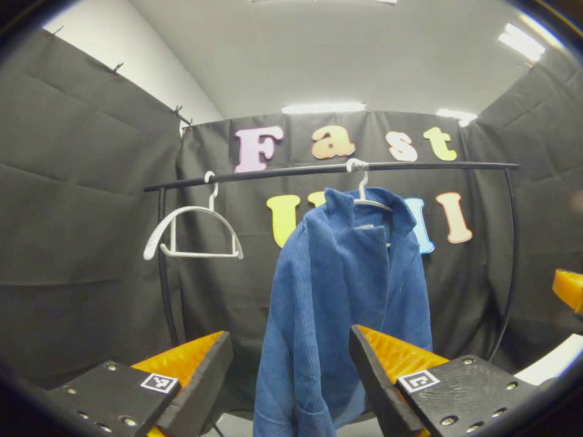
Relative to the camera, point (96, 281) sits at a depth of 61 cm.
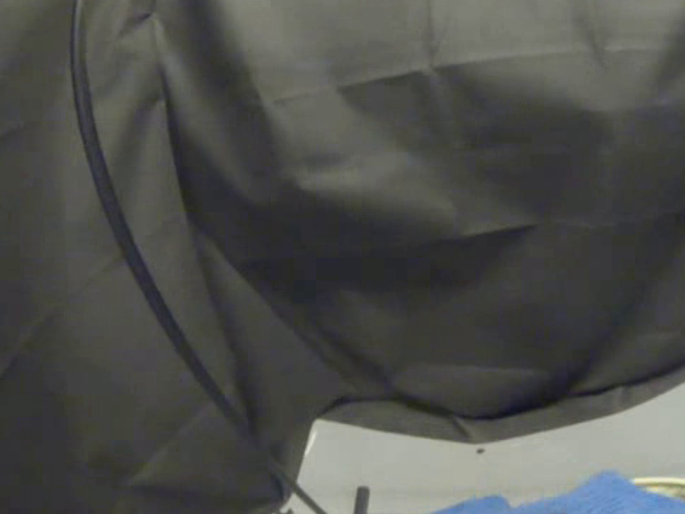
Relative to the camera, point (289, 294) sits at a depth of 107 cm.
